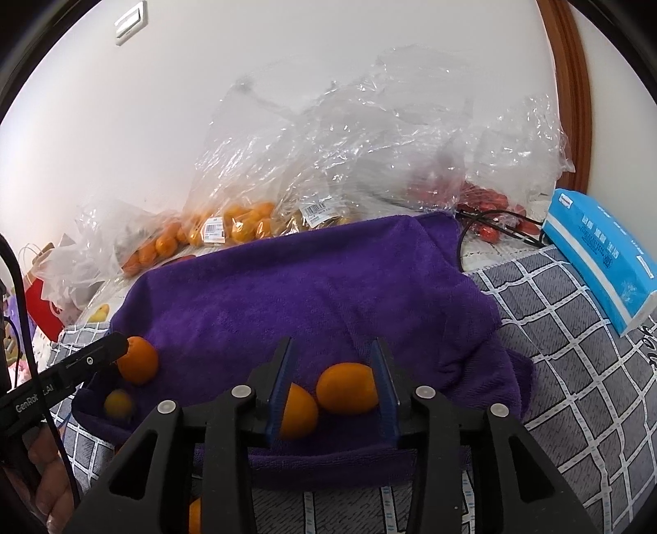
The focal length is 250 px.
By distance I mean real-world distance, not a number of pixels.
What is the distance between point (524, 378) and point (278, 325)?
0.185 m

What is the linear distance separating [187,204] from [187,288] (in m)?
0.189

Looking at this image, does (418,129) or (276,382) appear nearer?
(276,382)

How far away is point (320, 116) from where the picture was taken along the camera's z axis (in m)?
0.273

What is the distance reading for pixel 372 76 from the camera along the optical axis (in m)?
0.142

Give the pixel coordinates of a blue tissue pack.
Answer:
(600,255)

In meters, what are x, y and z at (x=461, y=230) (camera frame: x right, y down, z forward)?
(0.135, -0.052, 0.240)

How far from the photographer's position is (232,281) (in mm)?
256

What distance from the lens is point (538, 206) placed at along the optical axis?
27.1cm

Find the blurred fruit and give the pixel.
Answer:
[119,405]

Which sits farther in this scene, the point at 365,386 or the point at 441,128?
the point at 441,128

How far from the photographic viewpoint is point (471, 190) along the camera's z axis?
0.265 meters

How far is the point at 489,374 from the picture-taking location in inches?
4.22

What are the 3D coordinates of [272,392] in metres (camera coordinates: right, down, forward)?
(-0.021, 0.038, 0.078)

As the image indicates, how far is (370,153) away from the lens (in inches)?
9.19

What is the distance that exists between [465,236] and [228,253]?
0.860 ft

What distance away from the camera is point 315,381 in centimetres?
15.5

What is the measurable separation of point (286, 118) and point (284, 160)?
63 millimetres

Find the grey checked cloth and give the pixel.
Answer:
(575,370)

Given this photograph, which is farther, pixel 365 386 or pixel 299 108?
pixel 299 108
